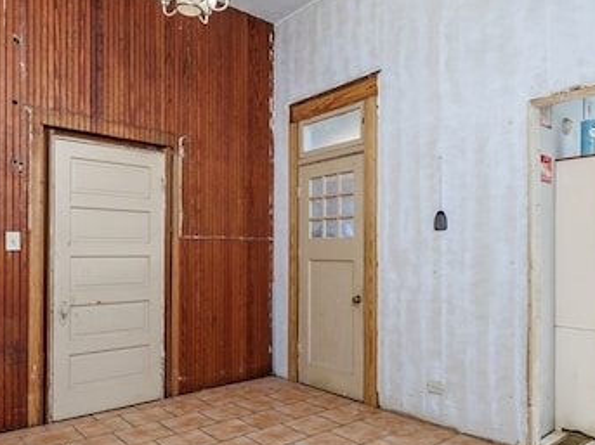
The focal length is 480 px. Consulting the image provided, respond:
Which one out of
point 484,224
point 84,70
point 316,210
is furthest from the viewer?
point 316,210

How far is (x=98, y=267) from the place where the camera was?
378 centimetres

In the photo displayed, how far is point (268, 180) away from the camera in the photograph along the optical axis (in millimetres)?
4872

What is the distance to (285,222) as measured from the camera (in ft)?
15.6

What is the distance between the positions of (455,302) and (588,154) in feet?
4.48

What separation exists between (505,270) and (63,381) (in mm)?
3290

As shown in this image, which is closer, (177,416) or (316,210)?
(177,416)

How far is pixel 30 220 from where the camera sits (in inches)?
137

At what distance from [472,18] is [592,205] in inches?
59.4

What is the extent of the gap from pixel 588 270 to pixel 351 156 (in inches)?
79.9

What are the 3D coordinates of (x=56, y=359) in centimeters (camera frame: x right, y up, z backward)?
(-180, -103, -354)

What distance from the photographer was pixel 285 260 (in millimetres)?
4715

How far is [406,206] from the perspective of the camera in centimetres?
368

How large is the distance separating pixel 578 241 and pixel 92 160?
3650 mm

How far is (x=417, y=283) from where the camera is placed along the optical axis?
3568 millimetres

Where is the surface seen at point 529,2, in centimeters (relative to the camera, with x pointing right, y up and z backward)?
(145, 136, -302)

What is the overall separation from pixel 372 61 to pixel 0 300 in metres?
3.34

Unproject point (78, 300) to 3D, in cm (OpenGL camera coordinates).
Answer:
(-168, -61, -367)

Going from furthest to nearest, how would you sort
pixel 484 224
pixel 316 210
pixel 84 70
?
pixel 316 210
pixel 84 70
pixel 484 224

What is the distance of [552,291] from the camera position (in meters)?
3.28

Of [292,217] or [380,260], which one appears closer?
[380,260]

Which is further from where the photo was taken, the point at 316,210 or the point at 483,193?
the point at 316,210

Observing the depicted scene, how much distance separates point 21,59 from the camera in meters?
3.52
